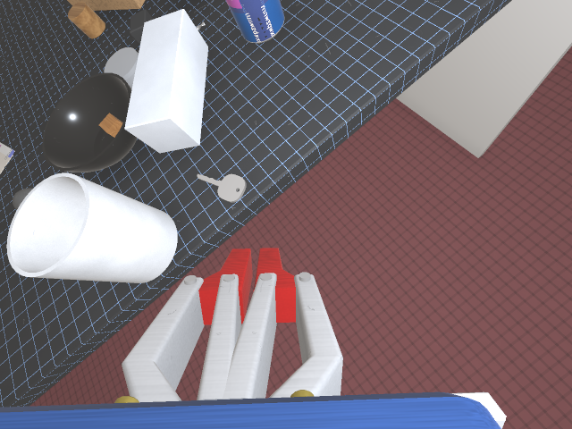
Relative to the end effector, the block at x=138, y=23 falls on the left.
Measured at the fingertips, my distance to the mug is 12.8 centimetres.
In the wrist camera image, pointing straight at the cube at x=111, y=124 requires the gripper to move up.
